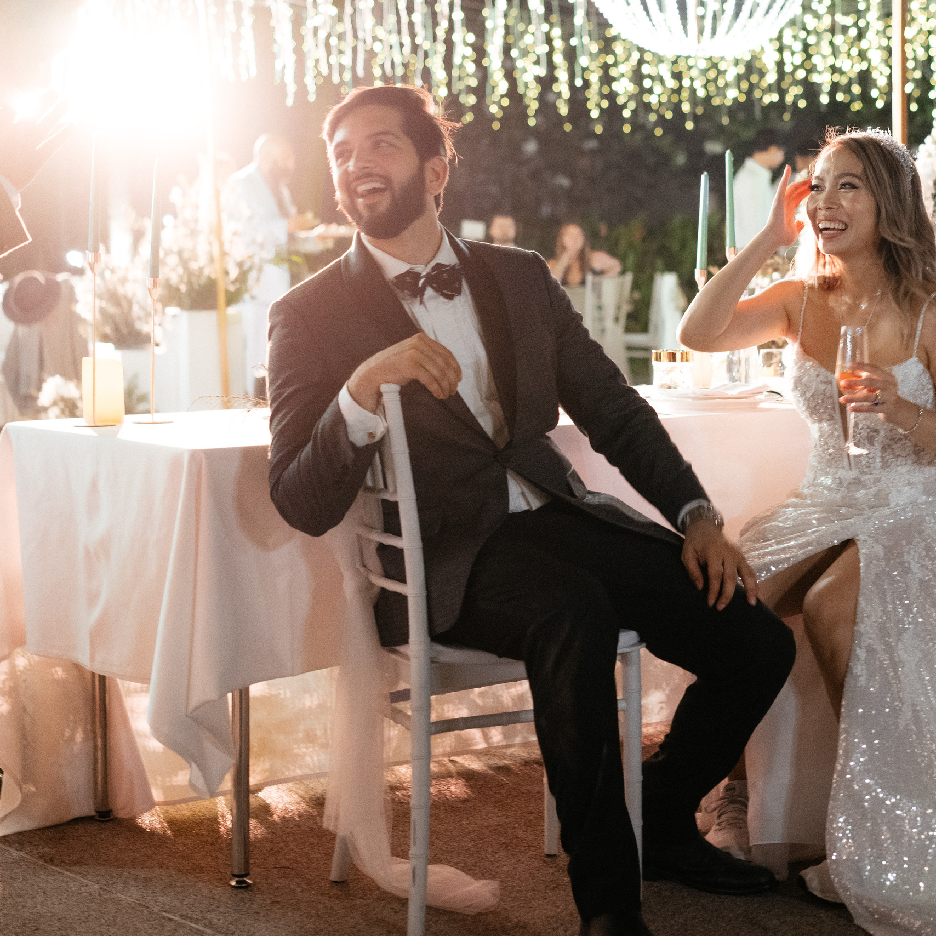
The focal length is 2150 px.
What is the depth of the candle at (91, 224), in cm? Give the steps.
Edge pixels: (93, 136), (92, 253)
Actual size ≈ 22.4 cm
Apparent size = sqrt((93 - 92)^2 + (253 - 136)^2) = 117 px
Distance = focal length * actual size / apparent size = 2150 * 22.4 / 117 = 411.6 cm
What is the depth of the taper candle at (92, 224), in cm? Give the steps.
Edge pixels: (93, 136), (92, 253)
Actual size ≈ 22.3 cm
Apparent size = sqrt((93 - 92)^2 + (253 - 136)^2) = 117 px
Distance = focal length * actual size / apparent size = 2150 * 22.3 / 117 = 409.8 cm
